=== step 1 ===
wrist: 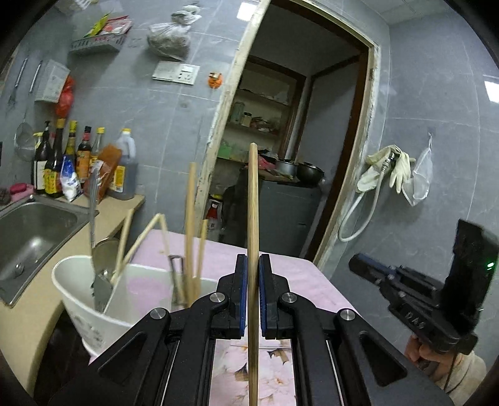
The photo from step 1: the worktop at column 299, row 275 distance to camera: 18.0 in.
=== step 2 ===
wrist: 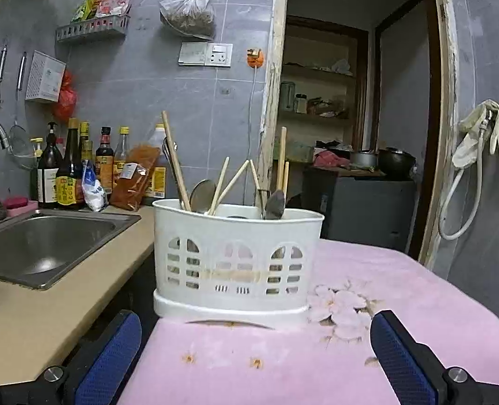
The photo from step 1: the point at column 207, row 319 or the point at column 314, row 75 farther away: The point at column 314, row 75.
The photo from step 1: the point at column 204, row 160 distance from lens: 27.7 in.
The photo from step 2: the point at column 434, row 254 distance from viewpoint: 38.5 in.
